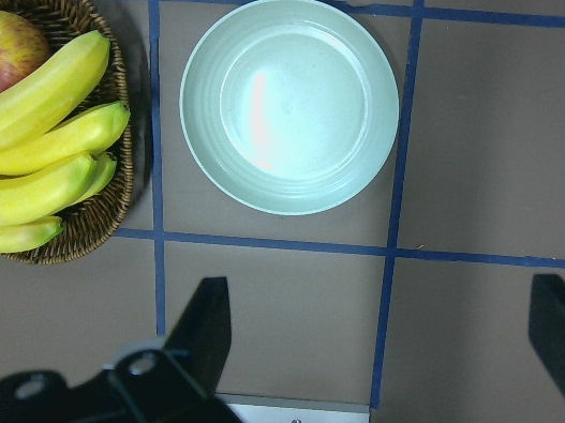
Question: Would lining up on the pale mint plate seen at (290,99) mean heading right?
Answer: no

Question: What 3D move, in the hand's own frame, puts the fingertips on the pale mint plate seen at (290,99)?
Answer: 6.8 cm left, 3.4 cm up, 32.2 cm forward

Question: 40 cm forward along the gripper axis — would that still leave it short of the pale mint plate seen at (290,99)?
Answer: no

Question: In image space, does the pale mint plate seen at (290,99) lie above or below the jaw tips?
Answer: above

